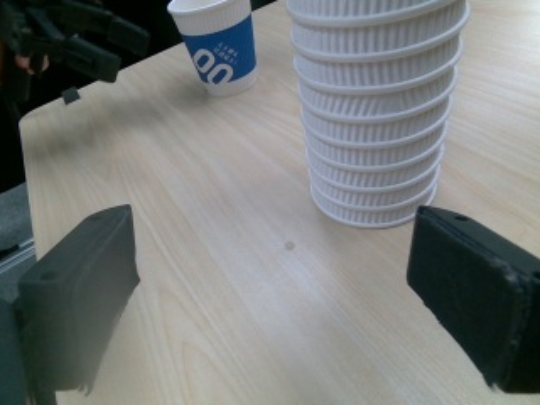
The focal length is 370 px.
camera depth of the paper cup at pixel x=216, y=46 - 13.3in
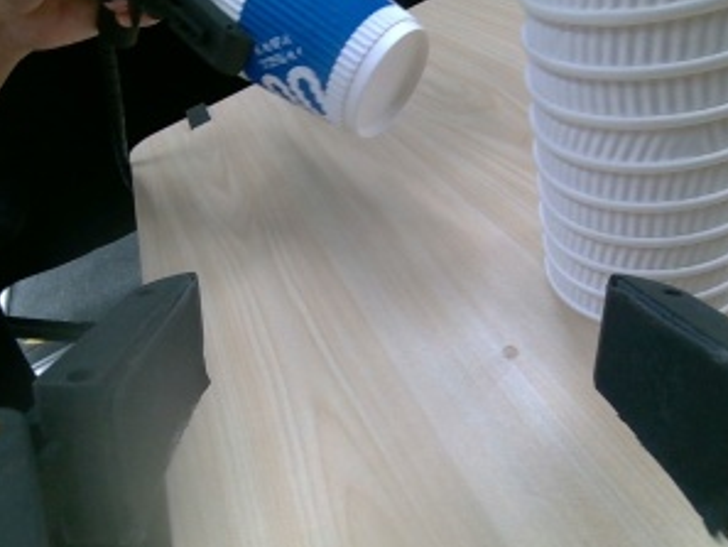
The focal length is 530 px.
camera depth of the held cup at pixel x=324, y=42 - 8.9in
